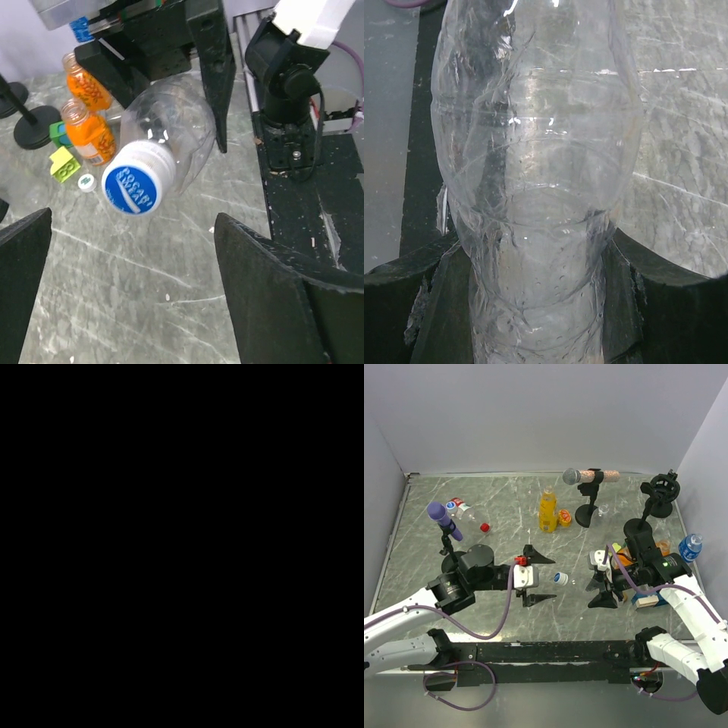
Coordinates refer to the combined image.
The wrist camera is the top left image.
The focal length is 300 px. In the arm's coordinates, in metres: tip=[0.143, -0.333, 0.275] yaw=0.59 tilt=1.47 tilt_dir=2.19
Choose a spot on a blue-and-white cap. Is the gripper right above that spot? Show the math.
Blue-and-white cap: at (138, 187)
Spot straight below the gripper: (132, 219)
Offset right in the image ≈ 0.010 m
Offset up in the image ≈ 0.003 m
Image right, in the arm's axes = (cos(yaw), sin(yaw)) = (cos(0.59), sin(0.59)) = (0.831, 0.556)
Image up, in the arm's axes = (-sin(yaw), cos(yaw)) = (-0.556, 0.831)
Move = offset right × image right + offset up × image up = 0.010 × (0.831, 0.556) + 0.003 × (-0.556, 0.831) = (0.007, 0.008) m
Goal = tip + move = (0.143, -0.333) + (0.007, 0.008) = (0.150, -0.325) m
Distance to move = √(0.007² + 0.008²) = 0.011 m
Lined up (within 0.02 m)? 0.011 < 0.02, so yes
